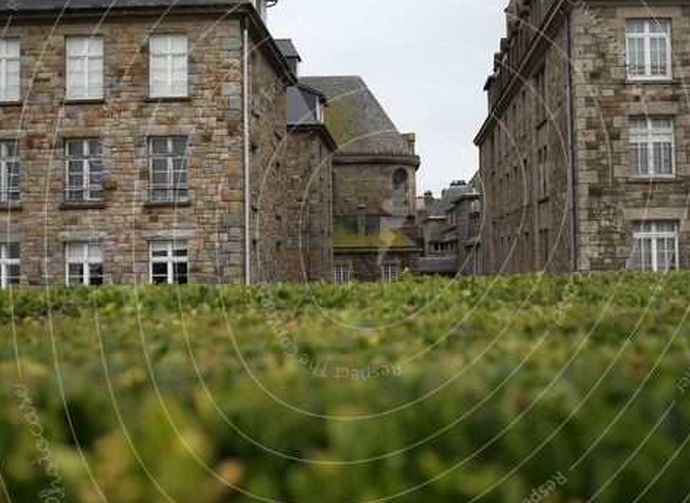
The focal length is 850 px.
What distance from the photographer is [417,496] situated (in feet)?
6.99

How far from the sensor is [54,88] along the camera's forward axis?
67.4 feet

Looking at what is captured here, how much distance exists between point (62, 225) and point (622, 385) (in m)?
20.4

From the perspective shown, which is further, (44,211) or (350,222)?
(350,222)

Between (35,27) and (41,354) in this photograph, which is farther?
(35,27)

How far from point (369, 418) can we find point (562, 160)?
21.3m

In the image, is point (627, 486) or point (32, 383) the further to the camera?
point (32, 383)

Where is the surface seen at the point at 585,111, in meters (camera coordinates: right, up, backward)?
(6.14, 3.56, -21.39)

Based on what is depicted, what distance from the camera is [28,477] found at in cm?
231

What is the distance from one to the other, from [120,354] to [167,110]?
1814 centimetres

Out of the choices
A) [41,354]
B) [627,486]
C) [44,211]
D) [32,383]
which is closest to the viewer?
[627,486]

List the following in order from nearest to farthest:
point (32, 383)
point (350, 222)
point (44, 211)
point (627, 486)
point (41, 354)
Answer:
point (627, 486) → point (32, 383) → point (41, 354) → point (44, 211) → point (350, 222)

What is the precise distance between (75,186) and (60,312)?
1579 centimetres

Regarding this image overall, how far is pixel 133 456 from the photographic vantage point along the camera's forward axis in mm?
2282

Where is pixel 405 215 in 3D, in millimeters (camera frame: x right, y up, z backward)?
(1704, 995, -23648)

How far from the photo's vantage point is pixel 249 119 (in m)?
19.3

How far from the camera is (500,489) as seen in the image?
2134 millimetres

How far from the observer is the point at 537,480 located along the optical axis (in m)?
2.18

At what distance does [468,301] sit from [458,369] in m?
3.55

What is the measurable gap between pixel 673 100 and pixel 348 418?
2122 centimetres

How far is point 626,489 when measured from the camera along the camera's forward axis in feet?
7.06

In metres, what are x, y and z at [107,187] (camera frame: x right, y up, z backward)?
(-5.87, 1.57, -21.43)

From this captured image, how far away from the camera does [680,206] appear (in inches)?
832
